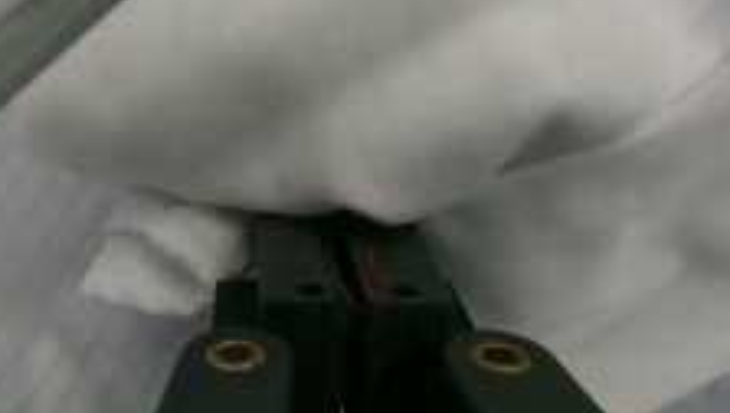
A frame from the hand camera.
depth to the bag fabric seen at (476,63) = 9.5cm
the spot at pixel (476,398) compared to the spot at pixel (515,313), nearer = The spot at pixel (476,398)
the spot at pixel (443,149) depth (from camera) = 9.7cm
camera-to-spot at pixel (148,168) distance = 10.4cm
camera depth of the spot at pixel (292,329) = 8.2cm
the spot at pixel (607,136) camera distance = 10.0cm
